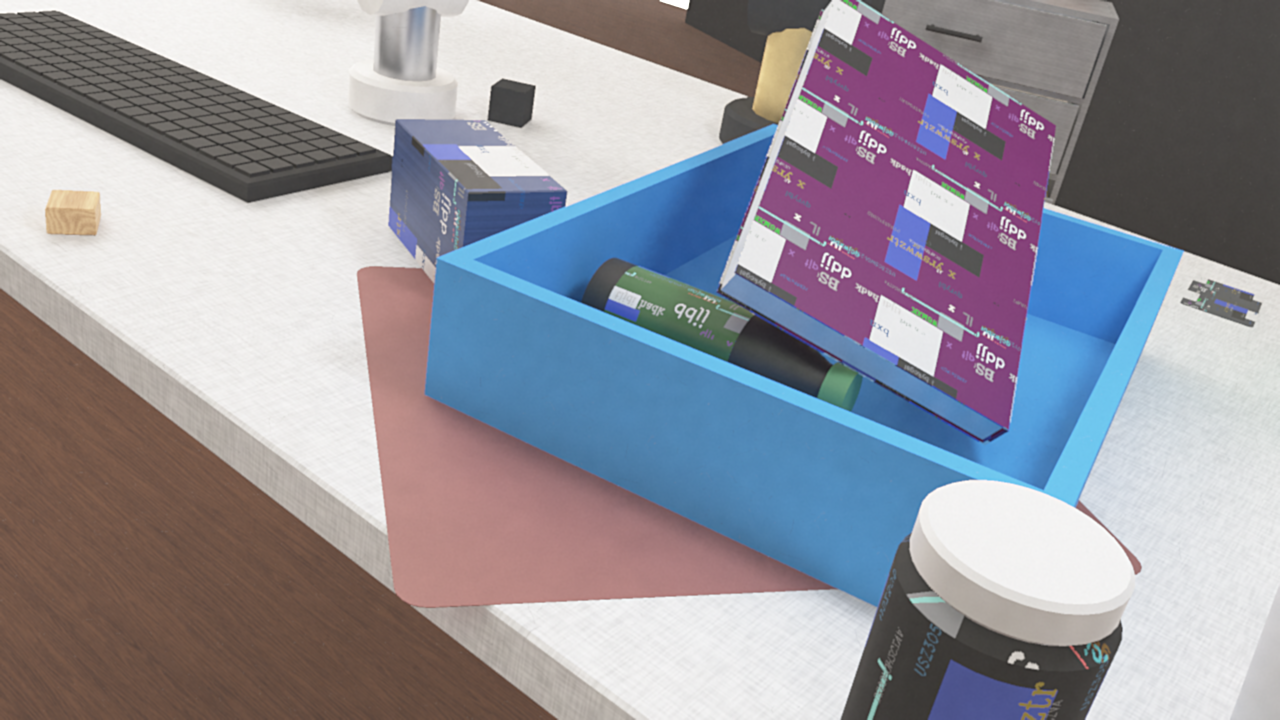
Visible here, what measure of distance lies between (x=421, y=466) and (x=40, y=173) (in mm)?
403

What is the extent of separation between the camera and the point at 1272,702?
355 mm

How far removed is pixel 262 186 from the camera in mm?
754

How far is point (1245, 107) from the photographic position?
3.114m

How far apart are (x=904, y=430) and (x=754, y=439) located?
16.4cm

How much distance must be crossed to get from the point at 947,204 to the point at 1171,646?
262mm

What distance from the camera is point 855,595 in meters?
0.484

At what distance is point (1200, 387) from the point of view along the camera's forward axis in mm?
745

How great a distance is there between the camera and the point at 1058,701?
32.3 cm

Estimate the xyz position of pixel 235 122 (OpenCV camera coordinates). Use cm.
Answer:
(-29.8, -17.5, 83.9)

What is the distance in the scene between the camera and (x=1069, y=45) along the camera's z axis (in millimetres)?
2192

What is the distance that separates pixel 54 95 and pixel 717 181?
19.64 inches

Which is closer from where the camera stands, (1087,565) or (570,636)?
(1087,565)

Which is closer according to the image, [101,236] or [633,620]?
[633,620]

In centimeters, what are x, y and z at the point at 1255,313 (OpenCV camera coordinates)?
(48.1, -3.6, 88.9)

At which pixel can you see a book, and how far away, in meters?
(899,220), 0.615 meters

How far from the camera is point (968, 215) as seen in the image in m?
0.640

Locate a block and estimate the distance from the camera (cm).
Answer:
[511,103], 99.4 cm

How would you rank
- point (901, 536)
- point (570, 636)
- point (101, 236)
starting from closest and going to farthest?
1. point (570, 636)
2. point (901, 536)
3. point (101, 236)
